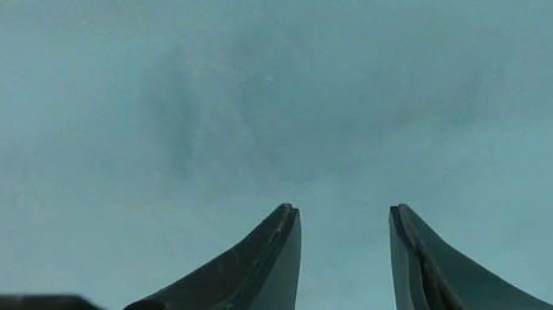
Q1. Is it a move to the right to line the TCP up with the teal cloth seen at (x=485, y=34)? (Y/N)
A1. Y

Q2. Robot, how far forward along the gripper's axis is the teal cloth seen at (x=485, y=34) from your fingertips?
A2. Close to 58 mm.

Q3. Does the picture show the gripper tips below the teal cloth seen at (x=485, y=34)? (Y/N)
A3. Y.

